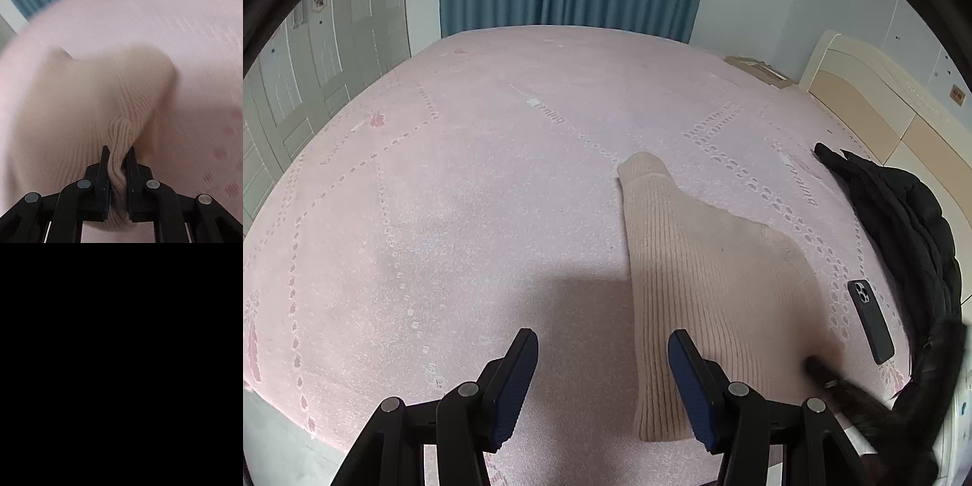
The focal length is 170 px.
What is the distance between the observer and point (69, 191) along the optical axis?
0.074 metres

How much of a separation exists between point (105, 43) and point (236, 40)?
253 millimetres

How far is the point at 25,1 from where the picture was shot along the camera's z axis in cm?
157.1

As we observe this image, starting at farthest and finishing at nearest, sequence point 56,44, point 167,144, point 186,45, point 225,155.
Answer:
point 56,44, point 186,45, point 167,144, point 225,155

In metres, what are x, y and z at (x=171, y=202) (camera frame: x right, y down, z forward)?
(0.022, 0.036, 0.067)

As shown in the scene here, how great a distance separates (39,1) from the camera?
1619 mm

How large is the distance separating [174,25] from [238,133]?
0.232 m

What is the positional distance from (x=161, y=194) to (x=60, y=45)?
47.9 centimetres

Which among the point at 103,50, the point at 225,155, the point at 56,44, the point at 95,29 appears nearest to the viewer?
the point at 225,155

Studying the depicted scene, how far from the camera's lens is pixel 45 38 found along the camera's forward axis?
54.8 centimetres

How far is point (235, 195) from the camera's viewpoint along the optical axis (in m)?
0.114

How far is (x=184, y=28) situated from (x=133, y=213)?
296 millimetres

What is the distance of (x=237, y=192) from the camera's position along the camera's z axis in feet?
0.374

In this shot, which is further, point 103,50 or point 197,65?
point 103,50

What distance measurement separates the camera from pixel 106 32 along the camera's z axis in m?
0.354

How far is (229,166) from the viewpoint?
0.422 ft

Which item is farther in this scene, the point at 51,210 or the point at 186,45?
the point at 186,45

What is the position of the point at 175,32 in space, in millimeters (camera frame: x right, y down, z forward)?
(95, -155, 256)

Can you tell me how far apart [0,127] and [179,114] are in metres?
0.394

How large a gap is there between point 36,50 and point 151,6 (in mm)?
427

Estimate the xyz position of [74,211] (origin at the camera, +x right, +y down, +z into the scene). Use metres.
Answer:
(-0.020, 0.038, 0.062)

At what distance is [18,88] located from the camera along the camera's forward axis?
410mm
